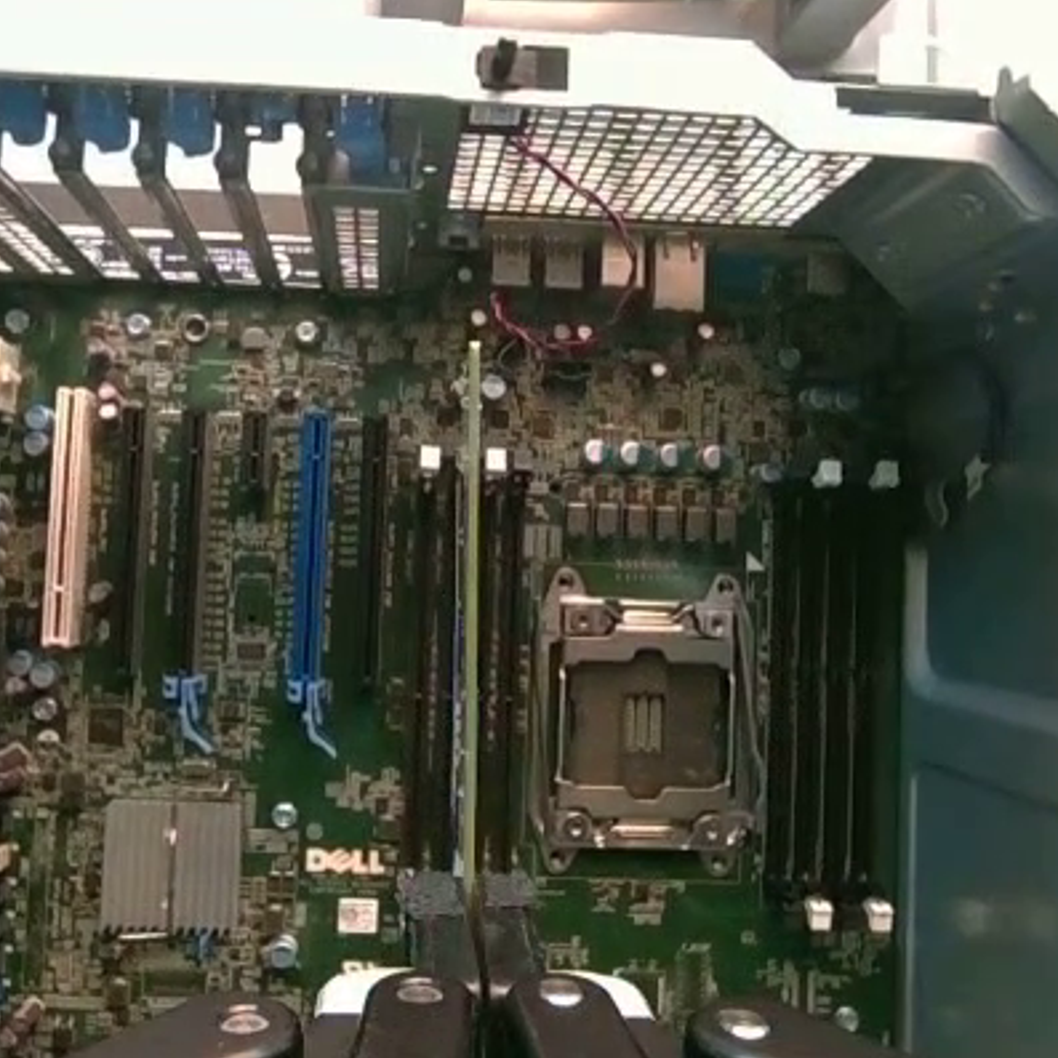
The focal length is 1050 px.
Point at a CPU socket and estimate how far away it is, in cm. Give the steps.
Position in the image: (643, 734)
Endpoints: (642, 848), (650, 601)
Span in pixels = sqrt((650 - 642)^2 + (848 - 601)^2) = 247 px
Physical span ≈ 8.4 cm
Depth = focal length * physical span / span in pixels = 1050 * 8.4 / 247 = 35.7 cm
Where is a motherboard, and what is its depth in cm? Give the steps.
Position in the image: (323, 555)
Endpoints: (7, 678), (886, 639)
Span in pixels = sqrt((886 - 7)^2 + (678 - 639)^2) = 880 px
Physical span ≈ 30.2 cm
Depth = focal length * physical span / span in pixels = 1050 * 30.2 / 880 = 36.0 cm
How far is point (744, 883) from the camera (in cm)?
36.0
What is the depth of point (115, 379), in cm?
36.3
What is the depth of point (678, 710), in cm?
36.1
